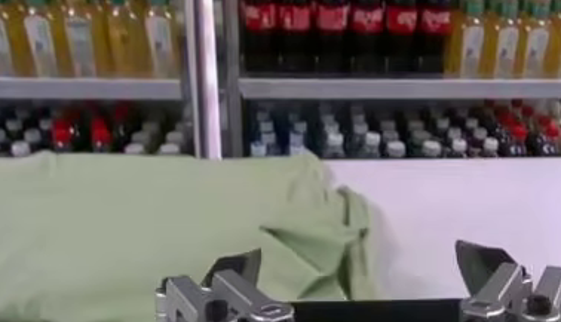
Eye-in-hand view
pixel 30,319 depth value	30.0 centimetres
pixel 95,190 depth value	43.4 centimetres
pixel 190,89 depth value	91.4 centimetres
pixel 416,17 depth value	96.7 centimetres
pixel 119,37 depth value	99.0 centimetres
pixel 33,284 depth value	32.7 centimetres
estimated depth of pixel 266,143	108.8 centimetres
